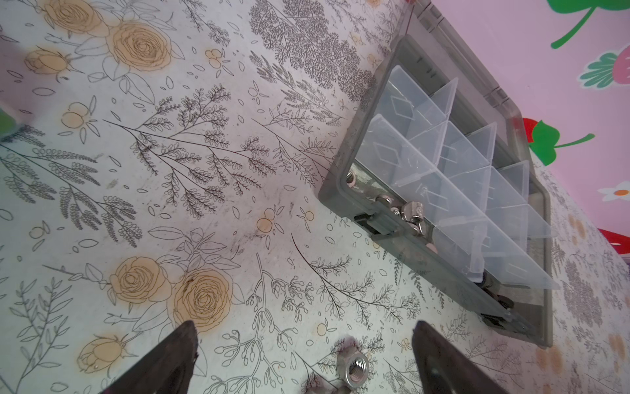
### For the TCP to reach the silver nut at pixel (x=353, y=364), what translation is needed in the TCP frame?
40 mm to the right, 103 mm down, 47 mm forward

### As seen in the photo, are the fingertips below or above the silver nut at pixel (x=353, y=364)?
above

